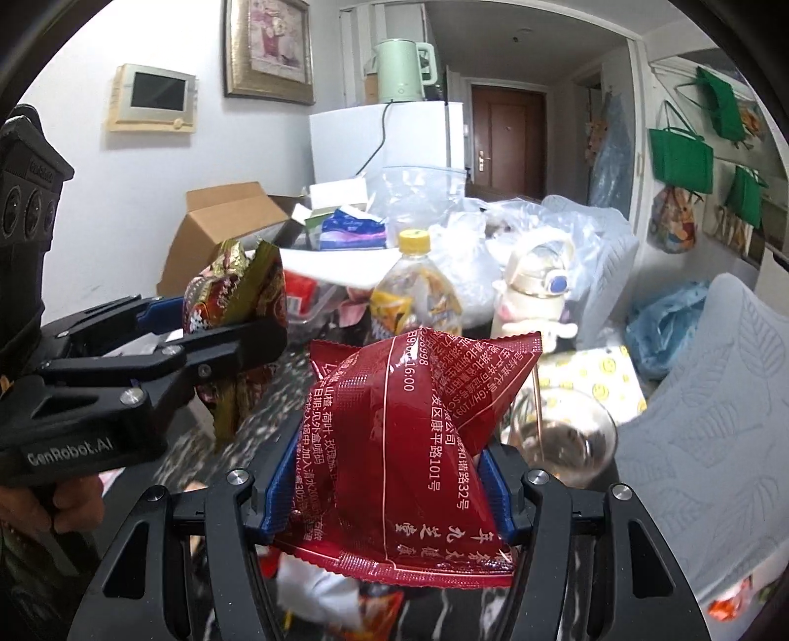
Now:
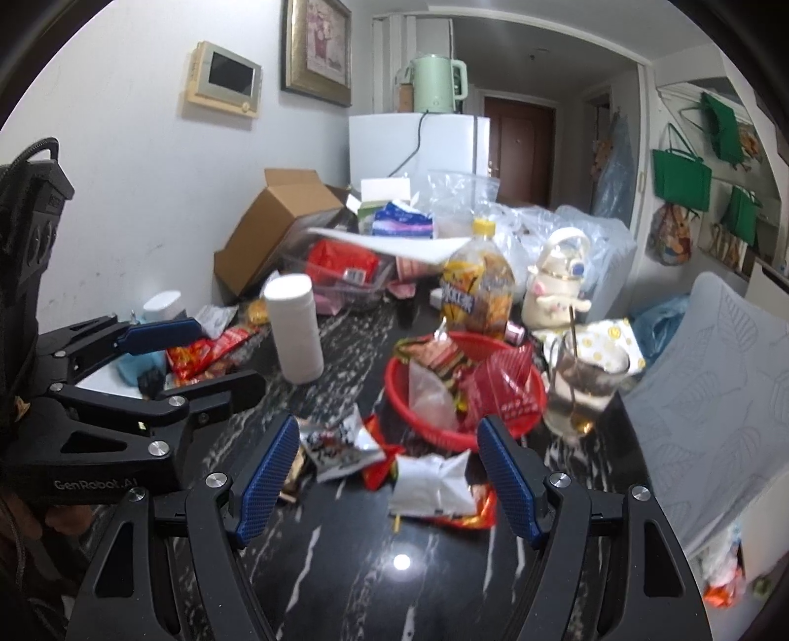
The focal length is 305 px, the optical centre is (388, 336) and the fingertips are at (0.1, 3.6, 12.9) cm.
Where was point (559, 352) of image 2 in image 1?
[522, 414]
